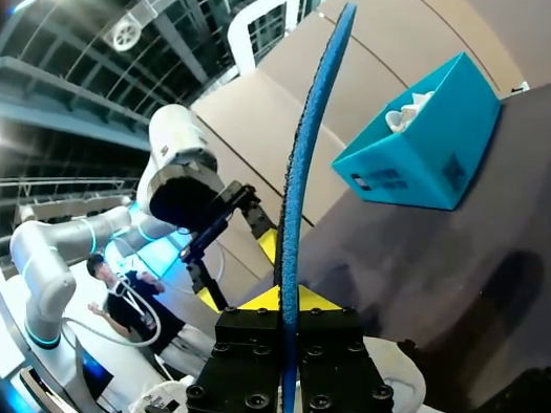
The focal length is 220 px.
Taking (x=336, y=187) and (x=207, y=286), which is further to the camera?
(x=336, y=187)

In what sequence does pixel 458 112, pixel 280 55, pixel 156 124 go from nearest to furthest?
1. pixel 458 112
2. pixel 156 124
3. pixel 280 55

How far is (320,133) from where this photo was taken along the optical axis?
175.2 cm

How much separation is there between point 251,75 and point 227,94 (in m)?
0.32

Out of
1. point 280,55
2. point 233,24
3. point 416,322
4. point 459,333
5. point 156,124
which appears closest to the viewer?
point 459,333

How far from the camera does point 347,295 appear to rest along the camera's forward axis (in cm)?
33.1

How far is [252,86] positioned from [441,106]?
1.74 m

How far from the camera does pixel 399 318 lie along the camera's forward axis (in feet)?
0.67

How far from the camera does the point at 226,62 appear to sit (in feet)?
16.00

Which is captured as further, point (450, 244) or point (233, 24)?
point (233, 24)

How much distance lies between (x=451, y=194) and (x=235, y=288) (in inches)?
78.78

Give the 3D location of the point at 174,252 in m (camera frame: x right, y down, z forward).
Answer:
(-0.917, 0.411, 1.829)

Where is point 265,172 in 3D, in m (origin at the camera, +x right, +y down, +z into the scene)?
(-0.076, -0.243, 1.565)

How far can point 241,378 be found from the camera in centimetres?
5.2

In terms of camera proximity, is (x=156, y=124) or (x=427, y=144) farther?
(x=156, y=124)

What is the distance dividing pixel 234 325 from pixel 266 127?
1.69m

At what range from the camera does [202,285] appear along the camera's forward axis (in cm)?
23.9

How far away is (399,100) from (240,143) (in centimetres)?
121.8

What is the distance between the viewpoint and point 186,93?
4.96 meters

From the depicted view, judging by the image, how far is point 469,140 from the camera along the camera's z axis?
9.19 inches

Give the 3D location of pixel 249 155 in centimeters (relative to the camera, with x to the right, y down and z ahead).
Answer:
(-19.1, -36.5, 155.5)

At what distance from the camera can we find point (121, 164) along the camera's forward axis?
476.7 centimetres

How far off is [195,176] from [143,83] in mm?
5072
